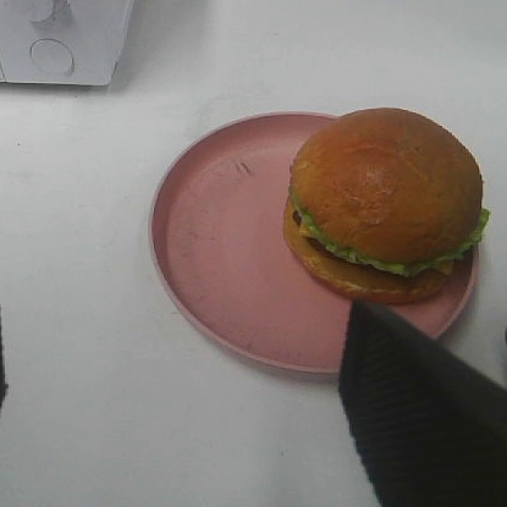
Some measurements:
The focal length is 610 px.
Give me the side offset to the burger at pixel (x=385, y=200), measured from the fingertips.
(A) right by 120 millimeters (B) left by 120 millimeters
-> (A)
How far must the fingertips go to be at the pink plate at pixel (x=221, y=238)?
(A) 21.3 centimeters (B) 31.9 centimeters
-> (B)
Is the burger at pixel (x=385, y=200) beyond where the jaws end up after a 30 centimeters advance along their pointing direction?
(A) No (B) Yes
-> (A)
